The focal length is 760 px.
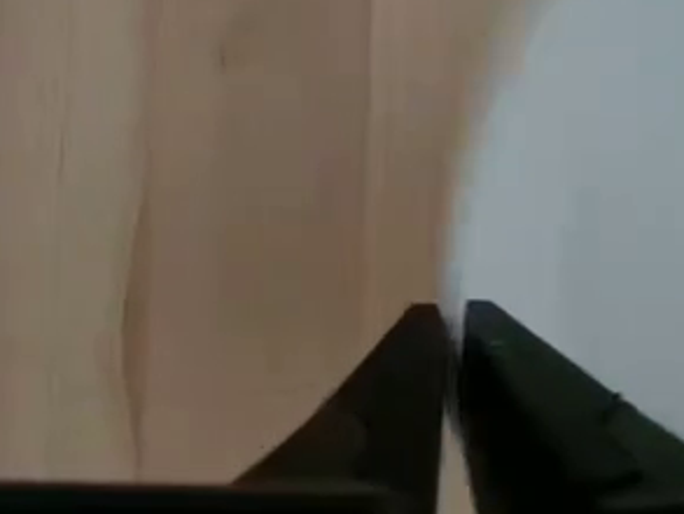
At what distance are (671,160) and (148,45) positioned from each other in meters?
0.112

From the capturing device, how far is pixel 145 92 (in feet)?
0.537

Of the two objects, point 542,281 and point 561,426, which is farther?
point 542,281

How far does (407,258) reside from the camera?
6.39 inches

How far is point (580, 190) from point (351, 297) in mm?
53

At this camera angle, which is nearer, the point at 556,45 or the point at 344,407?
the point at 344,407

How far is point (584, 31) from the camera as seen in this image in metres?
0.151

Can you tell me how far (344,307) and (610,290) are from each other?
5.6 centimetres

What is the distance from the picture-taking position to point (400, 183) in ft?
0.528

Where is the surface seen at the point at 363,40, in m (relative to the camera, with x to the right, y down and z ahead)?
(0.005, -0.046, 0.159)

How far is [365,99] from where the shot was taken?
0.524 ft

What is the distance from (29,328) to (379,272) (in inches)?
3.07

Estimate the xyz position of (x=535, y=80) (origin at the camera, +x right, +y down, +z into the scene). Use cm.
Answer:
(4.0, -3.7, 15.3)

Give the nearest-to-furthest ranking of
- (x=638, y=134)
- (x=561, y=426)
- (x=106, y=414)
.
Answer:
(x=561, y=426), (x=638, y=134), (x=106, y=414)

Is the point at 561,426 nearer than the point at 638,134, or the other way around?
the point at 561,426

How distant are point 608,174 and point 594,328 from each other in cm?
3.1

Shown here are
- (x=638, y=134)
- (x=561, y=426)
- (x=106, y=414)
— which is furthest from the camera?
(x=106, y=414)

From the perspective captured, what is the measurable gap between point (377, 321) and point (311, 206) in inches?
1.12

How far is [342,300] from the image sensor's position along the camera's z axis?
0.164 meters

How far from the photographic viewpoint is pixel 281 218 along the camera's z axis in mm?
164

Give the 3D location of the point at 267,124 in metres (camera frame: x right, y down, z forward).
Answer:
(-0.016, -0.028, 0.162)

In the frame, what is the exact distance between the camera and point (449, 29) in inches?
6.17

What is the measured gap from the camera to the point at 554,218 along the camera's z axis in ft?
0.498
